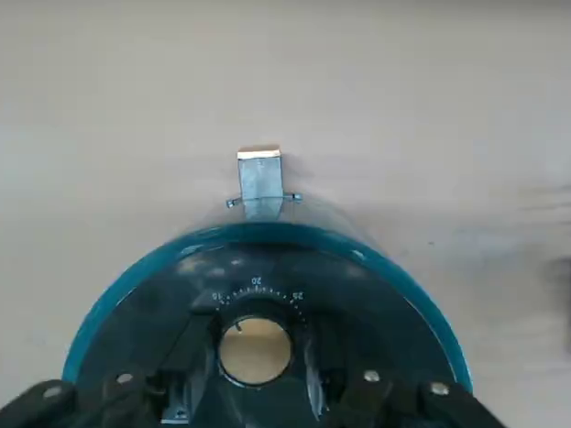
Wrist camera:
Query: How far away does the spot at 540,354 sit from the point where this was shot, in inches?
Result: Around 17 in.
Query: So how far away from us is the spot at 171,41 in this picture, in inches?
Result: Around 16 in.
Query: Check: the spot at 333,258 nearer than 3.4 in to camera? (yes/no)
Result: No.
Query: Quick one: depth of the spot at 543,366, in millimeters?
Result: Around 437 mm.
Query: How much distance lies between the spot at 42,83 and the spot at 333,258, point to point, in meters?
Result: Around 0.44 m.
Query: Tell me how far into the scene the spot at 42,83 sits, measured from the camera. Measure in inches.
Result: Around 16 in.
